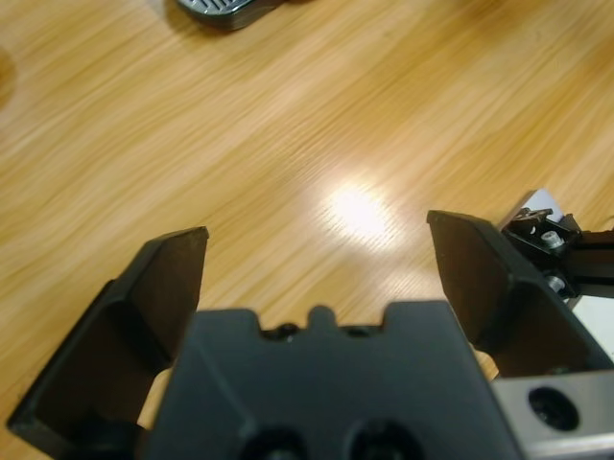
Would you say pixel <517, 171> is behind pixel <63, 261>, depth-wise, from the camera's view? Return JSON. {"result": true}
Would you say pixel <378, 418> is behind pixel <329, 23>, depth-wise, from the camera's view? Return JSON. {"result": false}
Would you say pixel <243, 170> is behind pixel <427, 113>, depth-wise, from the camera's view? Return JSON. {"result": false}
